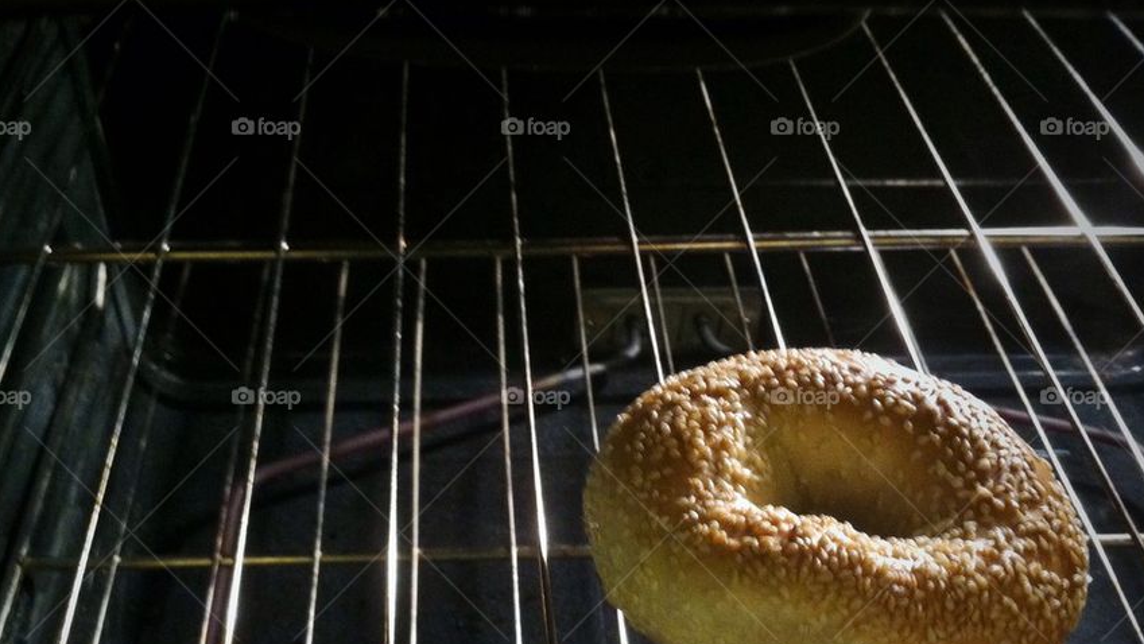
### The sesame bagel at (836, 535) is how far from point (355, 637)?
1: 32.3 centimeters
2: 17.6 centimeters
2: 17.6 centimeters

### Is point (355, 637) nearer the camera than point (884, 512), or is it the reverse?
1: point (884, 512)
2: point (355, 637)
1: point (884, 512)

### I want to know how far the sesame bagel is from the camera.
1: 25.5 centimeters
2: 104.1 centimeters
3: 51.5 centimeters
1: 25.5 centimeters

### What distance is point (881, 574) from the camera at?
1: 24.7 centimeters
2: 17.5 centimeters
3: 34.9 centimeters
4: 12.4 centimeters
1: 24.7 centimeters

